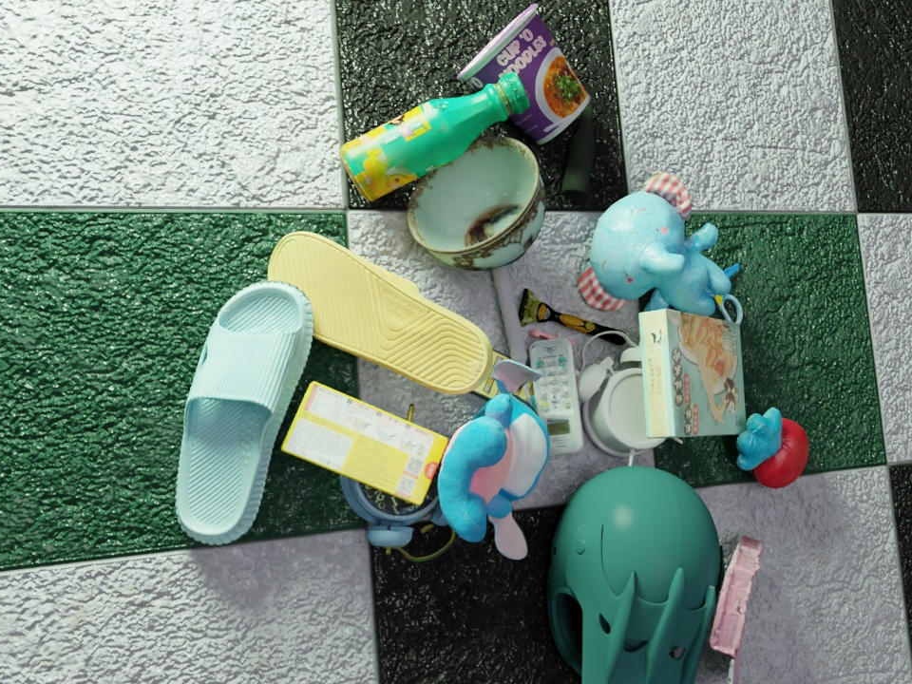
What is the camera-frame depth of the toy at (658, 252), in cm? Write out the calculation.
Edge pixels: (585, 269), (739, 268)
Real size across the line of sight ≈ 18.4 cm
Size in pixels = √((739 - 585)² + (269 - 268)²) = 154 px
Focal length ≈ 870 px
Distance from the camera = focal length × real size / size in pixels = 870 × 18.4 / 154 = 103.9 cm
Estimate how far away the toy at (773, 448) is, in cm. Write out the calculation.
Edge pixels: (774, 407), (774, 488)
Real size across the line of sight ≈ 10.1 cm
Size in pixels = 488 - 407 = 81 px
Distance from the camera = focal length × real size / size in pixels = 870 × 10.1 / 81 = 108.5 cm
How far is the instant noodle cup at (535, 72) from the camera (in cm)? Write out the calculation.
Edge pixels: (494, 36), (577, 118)
Real size across the line of sight ≈ 13.6 cm
Size in pixels = √((577 - 494)² + (118 - 36)²) = 117 px
Distance from the camera = focal length × real size / size in pixels = 870 × 13.6 / 117 = 101.1 cm
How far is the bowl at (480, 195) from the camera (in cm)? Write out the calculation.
Edge pixels: (408, 204), (545, 204)
Real size across the line of sight ≈ 15.4 cm
Size in pixels = 545 - 408 = 137 px
Distance from the camera = focal length × real size / size in pixels = 870 × 15.4 / 137 = 97.8 cm
